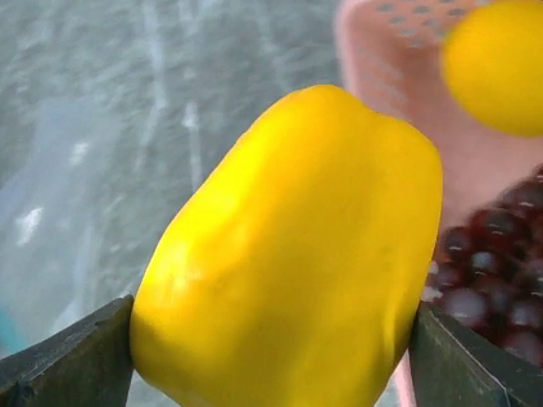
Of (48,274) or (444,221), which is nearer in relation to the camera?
(444,221)

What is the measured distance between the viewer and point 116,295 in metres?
0.495

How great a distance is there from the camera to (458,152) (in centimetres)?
33.7

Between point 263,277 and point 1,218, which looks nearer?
point 263,277

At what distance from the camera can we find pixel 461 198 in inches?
13.09

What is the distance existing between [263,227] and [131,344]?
0.045 m

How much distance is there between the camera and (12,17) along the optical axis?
2.029ft

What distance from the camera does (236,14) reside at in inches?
17.60

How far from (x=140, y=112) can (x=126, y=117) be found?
0.058ft

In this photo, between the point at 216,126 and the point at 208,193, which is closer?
the point at 208,193

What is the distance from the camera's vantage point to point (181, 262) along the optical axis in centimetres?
12.3

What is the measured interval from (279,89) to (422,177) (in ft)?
0.971

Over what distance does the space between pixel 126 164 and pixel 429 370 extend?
421mm

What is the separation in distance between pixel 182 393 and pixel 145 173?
1.237 ft

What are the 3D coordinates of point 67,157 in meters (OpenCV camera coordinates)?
(-0.195, -0.044, 0.548)

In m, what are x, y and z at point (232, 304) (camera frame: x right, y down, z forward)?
(-0.008, 0.022, 0.121)

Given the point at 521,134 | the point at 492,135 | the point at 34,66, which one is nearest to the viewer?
the point at 521,134

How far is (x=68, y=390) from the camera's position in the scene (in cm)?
10.1

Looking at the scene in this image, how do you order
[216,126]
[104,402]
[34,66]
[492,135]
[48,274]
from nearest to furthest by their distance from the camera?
1. [104,402]
2. [492,135]
3. [216,126]
4. [48,274]
5. [34,66]

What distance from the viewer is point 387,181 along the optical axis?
131 mm

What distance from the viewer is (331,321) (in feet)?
0.416

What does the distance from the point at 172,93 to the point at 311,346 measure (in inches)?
15.12

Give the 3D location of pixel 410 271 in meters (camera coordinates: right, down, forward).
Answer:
(0.033, 0.016, 0.132)
